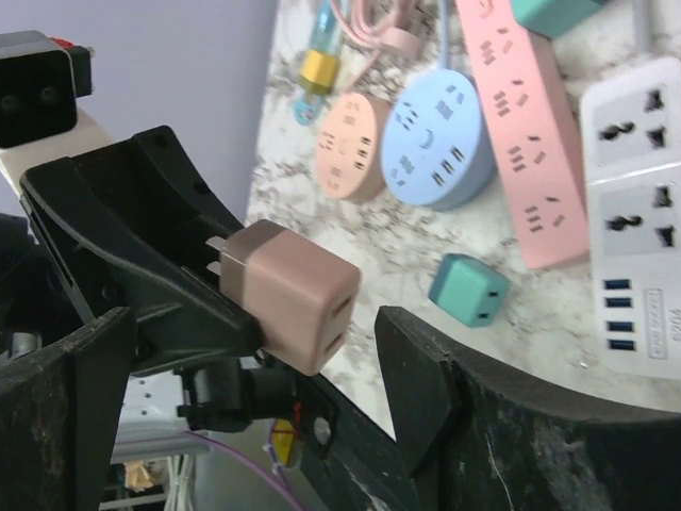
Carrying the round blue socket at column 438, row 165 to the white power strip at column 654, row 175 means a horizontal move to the right in the frame.
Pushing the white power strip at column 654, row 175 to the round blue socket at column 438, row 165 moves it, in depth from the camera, farther
